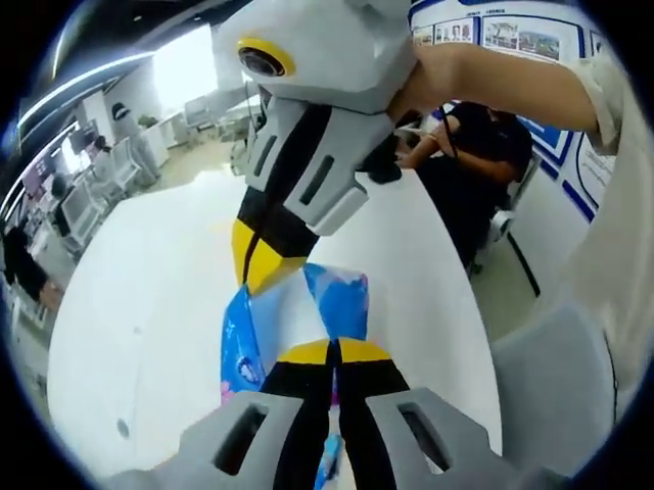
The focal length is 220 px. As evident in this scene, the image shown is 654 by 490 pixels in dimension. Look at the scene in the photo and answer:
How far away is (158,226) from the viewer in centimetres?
44.2

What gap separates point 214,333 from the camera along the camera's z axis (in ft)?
0.879

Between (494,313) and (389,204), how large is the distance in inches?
44.86

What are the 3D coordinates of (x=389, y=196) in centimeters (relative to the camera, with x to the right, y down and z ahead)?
(12.7, -10.8, 48.1)

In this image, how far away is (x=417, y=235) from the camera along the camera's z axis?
395mm

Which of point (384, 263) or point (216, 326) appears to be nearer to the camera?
point (216, 326)

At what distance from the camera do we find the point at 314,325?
0.420 feet

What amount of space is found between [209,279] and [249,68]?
0.355m

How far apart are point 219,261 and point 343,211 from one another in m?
0.344

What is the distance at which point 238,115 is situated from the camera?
1765mm

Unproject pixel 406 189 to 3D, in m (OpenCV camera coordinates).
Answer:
(0.175, -0.132, 0.501)

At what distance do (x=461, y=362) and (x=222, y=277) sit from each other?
0.404 meters

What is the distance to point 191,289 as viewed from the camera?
12.53 inches

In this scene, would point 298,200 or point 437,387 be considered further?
point 437,387

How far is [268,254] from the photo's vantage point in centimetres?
11.4

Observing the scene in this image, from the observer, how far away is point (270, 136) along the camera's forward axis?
0.116m

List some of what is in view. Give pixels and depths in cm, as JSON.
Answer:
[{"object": "person", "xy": [480, 143], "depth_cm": 73.7}, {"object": "soft blue plastic packet", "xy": [342, 297], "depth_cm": 13.8}]

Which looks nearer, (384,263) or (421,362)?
(421,362)
